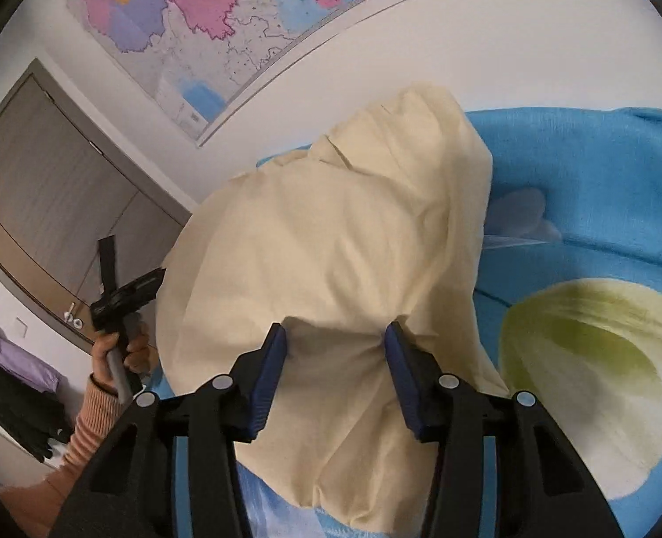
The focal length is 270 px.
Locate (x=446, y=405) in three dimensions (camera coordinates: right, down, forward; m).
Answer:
(0.034, 0.041, 0.067)

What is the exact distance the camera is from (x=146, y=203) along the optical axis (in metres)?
1.022

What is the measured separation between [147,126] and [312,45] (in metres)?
0.563

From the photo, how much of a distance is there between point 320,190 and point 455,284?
0.297 feet

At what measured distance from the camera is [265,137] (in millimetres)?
357

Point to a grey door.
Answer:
[56, 192]

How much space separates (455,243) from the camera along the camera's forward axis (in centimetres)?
11.0

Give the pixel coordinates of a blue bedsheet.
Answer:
(597, 166)

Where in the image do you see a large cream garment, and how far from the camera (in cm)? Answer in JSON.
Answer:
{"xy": [333, 244], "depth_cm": 13.2}

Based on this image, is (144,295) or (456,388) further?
(144,295)

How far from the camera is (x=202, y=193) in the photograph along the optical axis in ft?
2.670

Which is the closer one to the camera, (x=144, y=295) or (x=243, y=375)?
(x=243, y=375)

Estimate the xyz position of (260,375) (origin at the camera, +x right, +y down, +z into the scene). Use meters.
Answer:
(-0.023, 0.035, 0.081)

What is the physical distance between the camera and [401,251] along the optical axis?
0.398ft

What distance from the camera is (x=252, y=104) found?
0.292 meters

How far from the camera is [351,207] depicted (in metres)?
0.138

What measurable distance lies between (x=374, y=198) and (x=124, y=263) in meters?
1.274

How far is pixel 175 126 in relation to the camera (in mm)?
432

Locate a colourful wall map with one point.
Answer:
(192,33)

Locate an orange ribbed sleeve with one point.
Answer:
(86,425)

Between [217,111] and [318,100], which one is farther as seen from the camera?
[217,111]

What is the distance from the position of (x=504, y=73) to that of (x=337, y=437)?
244mm
